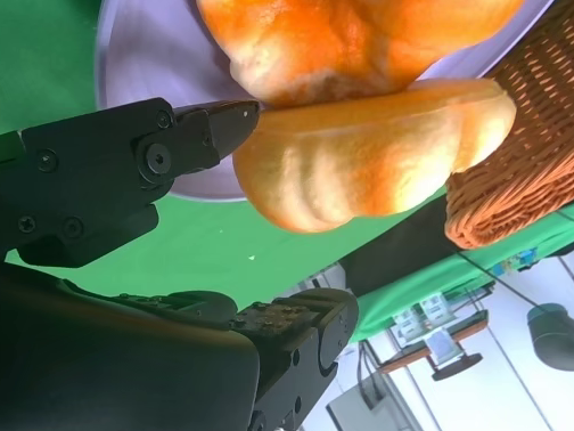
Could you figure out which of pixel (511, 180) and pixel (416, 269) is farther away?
Pixel (416, 269)
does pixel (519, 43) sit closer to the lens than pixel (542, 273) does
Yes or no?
Yes
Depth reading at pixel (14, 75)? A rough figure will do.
About 135 millimeters
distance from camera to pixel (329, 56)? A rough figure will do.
About 145 millimeters
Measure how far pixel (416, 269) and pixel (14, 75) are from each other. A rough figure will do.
About 753 millimeters
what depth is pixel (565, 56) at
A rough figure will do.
About 241 millimeters
